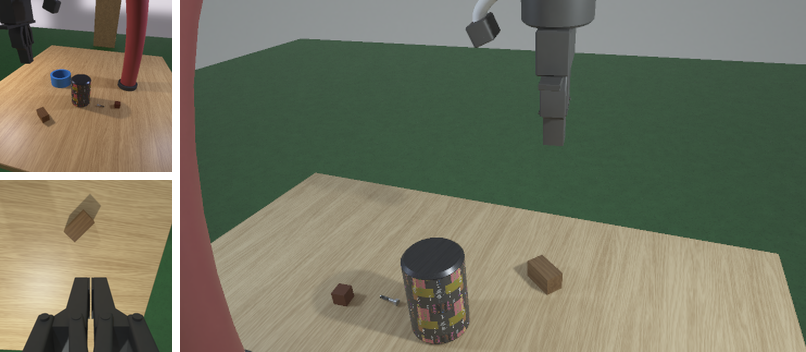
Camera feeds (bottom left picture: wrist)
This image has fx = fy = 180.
Relative to my fingertips, how far to the side is the block?
=> 1.9 centimeters left
Report the distance the block lies ahead of the fingertips along the gripper's heading.
=> approx. 18.6 centimeters
